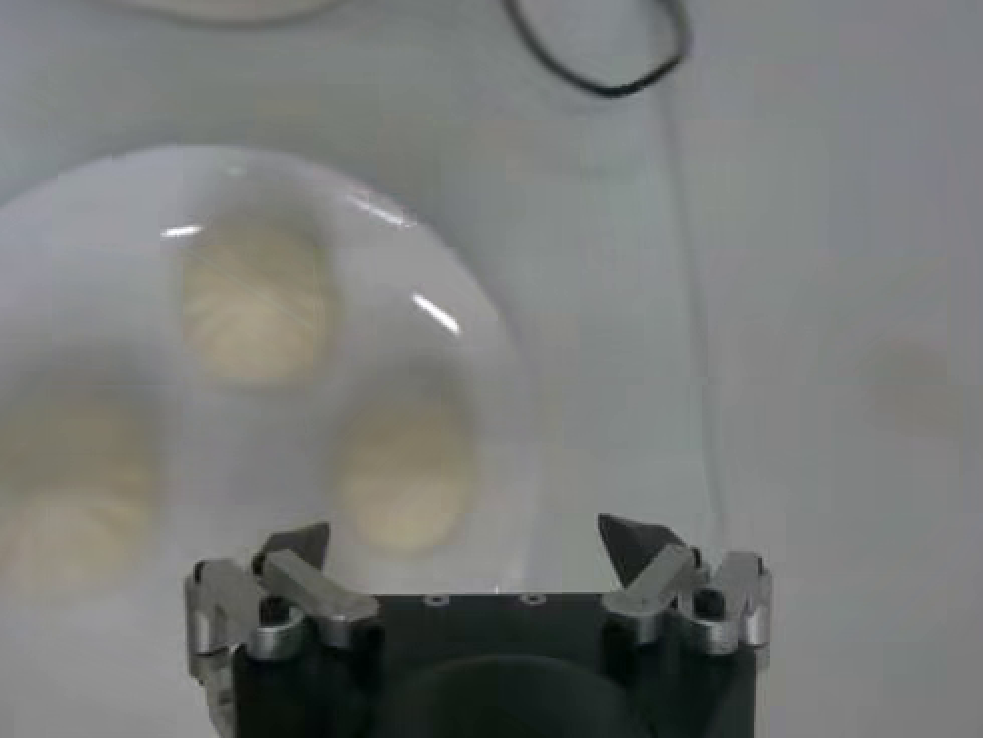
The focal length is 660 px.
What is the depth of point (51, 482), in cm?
29.4
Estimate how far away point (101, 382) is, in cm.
30.6
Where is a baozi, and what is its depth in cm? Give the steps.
Position in the image: (255, 301)
Opposite edges: (258, 213), (258, 386)
Span in the image = 386 - 213 = 173 px
True span ~ 8.8 cm
Depth = focal length * true span / span in the image = 660 * 8.8 / 173 = 33.6 cm
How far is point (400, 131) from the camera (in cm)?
39.2
